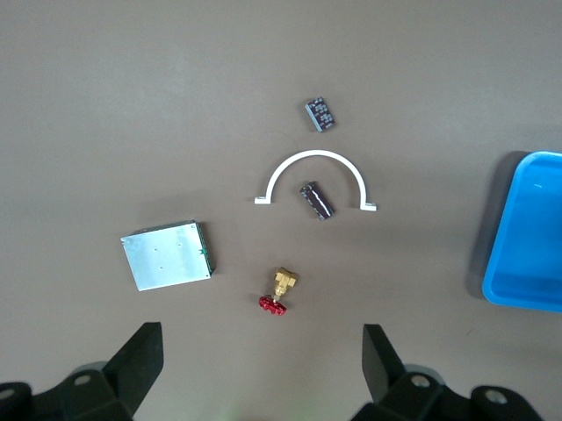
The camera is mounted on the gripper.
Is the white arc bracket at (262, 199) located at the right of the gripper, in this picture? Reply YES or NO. NO.
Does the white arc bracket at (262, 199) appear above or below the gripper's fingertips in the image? Above.
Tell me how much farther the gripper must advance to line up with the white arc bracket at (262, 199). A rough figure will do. 0.39 metres.
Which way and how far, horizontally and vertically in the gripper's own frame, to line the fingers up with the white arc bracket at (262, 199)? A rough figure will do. 0.03 metres left, 0.05 metres up.
